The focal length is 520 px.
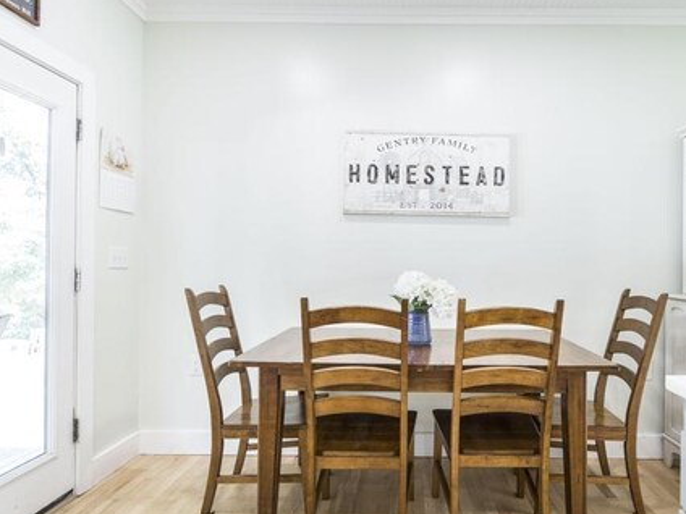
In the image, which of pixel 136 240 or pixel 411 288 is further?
pixel 136 240

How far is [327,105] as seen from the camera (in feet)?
10.7

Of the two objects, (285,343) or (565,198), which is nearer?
(285,343)

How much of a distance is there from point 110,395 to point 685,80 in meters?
3.85

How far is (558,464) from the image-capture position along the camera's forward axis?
2.89 m

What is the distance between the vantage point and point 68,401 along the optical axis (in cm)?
276

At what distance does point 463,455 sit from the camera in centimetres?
200

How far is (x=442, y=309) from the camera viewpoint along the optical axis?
2.43 meters

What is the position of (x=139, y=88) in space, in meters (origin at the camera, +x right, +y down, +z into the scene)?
(-1.22, -1.03, 3.40)

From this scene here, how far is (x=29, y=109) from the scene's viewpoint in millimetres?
2529

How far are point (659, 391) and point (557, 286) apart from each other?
90cm

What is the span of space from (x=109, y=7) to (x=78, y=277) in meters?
1.51

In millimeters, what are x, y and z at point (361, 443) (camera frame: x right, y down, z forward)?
(83, 751, 2111)

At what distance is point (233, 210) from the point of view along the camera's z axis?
11.0 feet

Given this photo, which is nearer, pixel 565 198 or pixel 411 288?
pixel 411 288

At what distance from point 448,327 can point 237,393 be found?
1.37 m

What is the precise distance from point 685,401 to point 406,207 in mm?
2256

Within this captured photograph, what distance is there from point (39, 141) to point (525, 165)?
254cm

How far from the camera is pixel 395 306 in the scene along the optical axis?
314cm

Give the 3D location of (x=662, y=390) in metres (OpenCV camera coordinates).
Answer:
(1.95, 0.82, 2.96)

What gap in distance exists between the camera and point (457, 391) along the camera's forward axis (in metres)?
1.96
